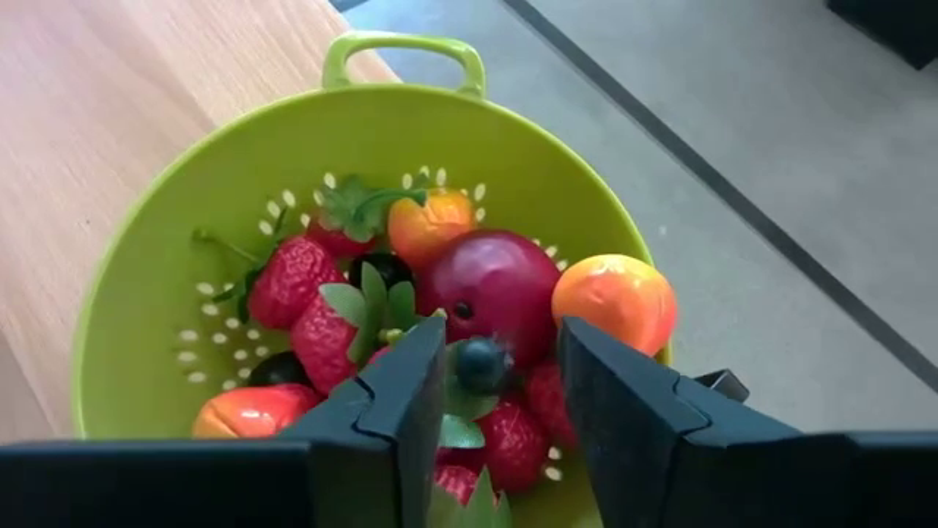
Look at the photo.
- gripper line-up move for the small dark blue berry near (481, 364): 1 cm to the left and 1 cm down
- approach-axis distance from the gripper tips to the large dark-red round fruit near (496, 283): 3 cm
